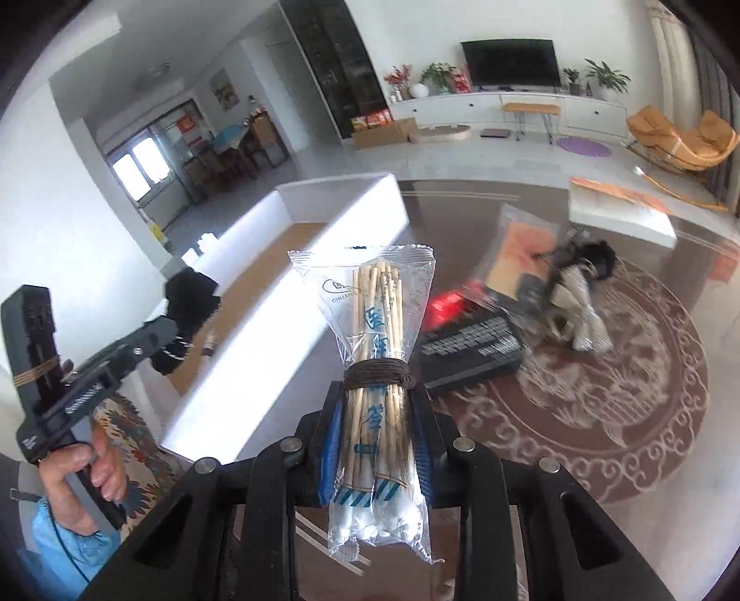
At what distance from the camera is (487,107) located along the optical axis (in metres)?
1.928

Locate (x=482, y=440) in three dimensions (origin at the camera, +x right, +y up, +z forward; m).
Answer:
(0.092, -0.105, 0.217)

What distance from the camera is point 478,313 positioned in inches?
10.43

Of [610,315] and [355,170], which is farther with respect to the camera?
[355,170]

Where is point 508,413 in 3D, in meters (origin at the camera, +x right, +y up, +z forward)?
(0.118, -0.084, 0.225)

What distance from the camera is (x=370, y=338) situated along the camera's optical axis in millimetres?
125

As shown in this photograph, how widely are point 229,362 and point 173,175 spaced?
17.703ft

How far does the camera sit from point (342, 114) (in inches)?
109.79

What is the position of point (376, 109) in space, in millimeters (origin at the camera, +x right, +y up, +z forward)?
(8, 2308, 2532)

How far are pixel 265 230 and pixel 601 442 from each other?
2.214 feet

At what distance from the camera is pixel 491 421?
0.740 ft

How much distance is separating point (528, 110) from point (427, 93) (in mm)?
1097

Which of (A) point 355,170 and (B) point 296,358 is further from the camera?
(A) point 355,170

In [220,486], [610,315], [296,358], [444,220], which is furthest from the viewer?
[444,220]

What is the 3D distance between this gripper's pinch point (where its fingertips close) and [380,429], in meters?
0.031

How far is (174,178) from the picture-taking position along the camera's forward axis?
363.3 centimetres

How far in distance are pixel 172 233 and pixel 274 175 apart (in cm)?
193.6

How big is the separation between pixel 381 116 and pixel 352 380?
3108 mm

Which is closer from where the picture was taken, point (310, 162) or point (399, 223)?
point (399, 223)

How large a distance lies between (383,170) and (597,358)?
2274 millimetres

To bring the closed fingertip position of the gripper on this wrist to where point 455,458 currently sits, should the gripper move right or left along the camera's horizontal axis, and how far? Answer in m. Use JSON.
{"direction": "right", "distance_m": 0.022}

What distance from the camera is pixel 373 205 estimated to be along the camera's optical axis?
15.50 inches

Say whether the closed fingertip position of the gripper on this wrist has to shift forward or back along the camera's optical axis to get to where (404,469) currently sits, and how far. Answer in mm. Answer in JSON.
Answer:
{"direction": "back", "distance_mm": 39}

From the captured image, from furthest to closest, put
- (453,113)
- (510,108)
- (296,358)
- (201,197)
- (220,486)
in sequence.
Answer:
(201,197) → (453,113) → (510,108) → (296,358) → (220,486)

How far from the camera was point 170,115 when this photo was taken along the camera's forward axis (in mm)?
3064

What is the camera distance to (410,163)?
2031 millimetres

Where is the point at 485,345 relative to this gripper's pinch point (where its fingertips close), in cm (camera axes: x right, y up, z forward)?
(9.6, 1.3, 10.9)
